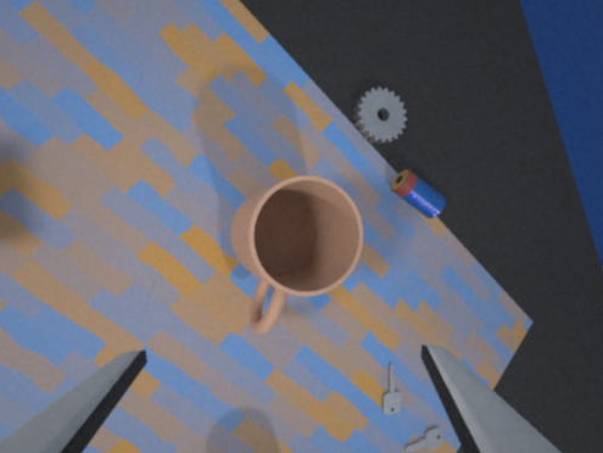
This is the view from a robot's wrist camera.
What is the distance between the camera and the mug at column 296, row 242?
33.4 cm
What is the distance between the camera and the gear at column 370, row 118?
34.9 cm
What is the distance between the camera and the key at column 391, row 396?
36.5 cm
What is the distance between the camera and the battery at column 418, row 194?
35.0 cm
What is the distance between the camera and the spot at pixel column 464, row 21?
39.9 cm
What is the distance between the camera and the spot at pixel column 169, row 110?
30.5 cm
